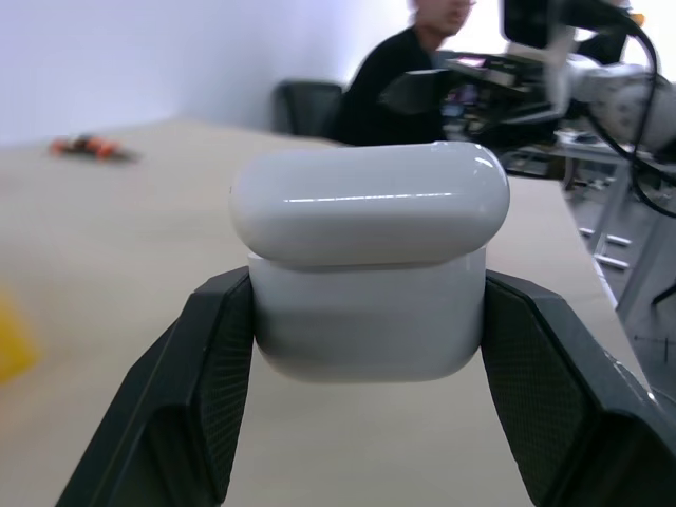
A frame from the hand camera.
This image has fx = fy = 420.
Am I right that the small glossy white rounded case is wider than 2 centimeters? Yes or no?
Yes

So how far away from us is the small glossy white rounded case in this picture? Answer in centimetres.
7.9 centimeters

